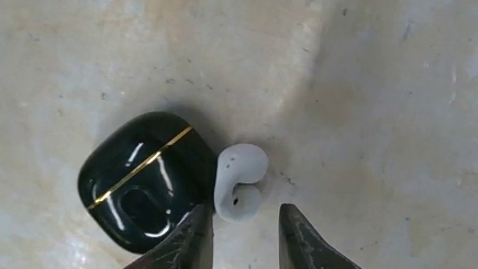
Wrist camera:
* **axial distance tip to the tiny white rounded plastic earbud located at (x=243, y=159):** 1.9 cm.
